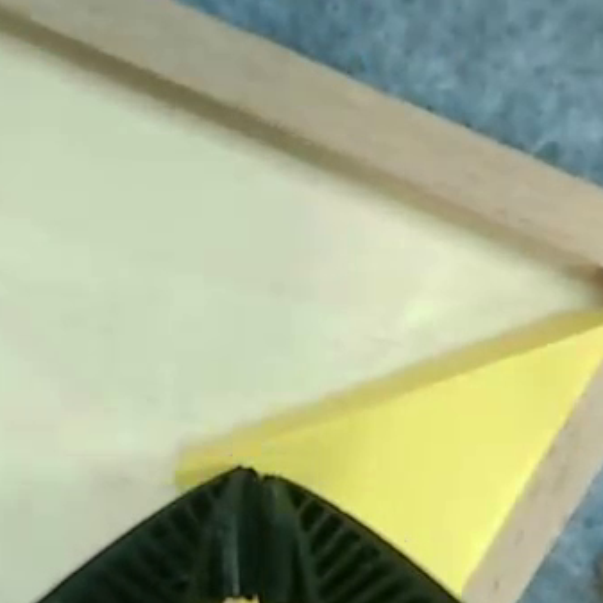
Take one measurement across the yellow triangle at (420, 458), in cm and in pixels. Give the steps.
Real span ~ 3.5 cm
Edges: (390, 377), (465, 581)
Apparent span = sqrt((465 - 390)**2 + (581 - 377)**2) = 217 px
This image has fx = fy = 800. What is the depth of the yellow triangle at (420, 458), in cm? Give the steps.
Depth = focal length * real span / apparent span = 800 * 3.5 / 217 = 12.9 cm
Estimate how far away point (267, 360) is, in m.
0.123
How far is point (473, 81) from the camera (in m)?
0.111
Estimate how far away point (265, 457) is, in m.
0.120
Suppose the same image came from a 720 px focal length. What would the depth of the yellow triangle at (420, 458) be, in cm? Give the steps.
Depth = focal length * real span / apparent span = 720 * 3.5 / 217 = 11.6 cm
